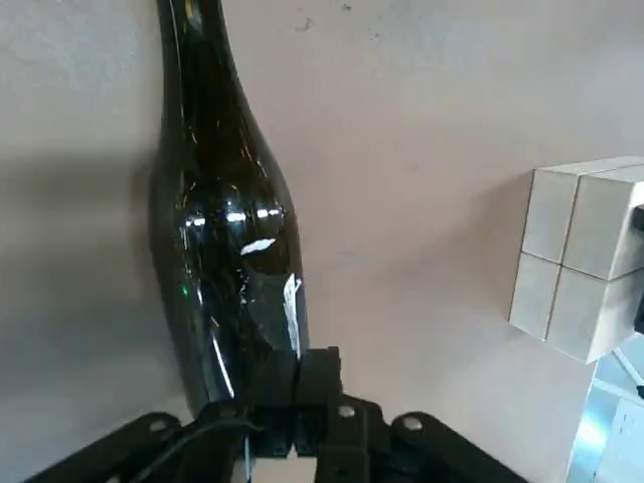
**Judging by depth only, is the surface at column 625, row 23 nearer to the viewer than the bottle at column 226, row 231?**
No.

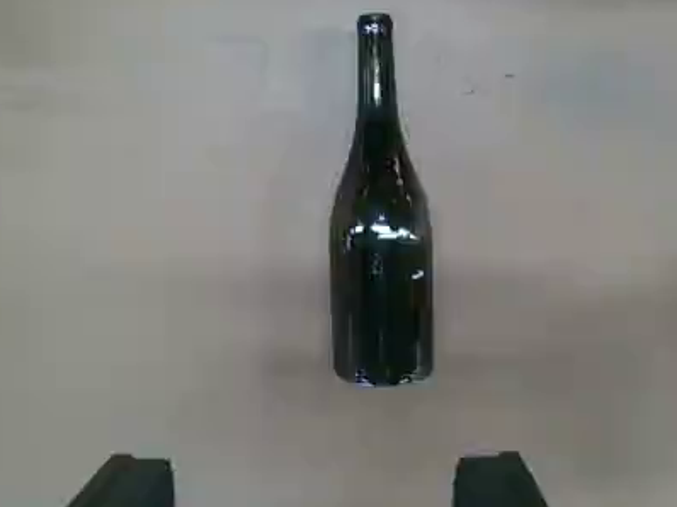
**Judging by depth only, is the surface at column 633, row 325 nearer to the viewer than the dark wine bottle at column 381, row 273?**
No.

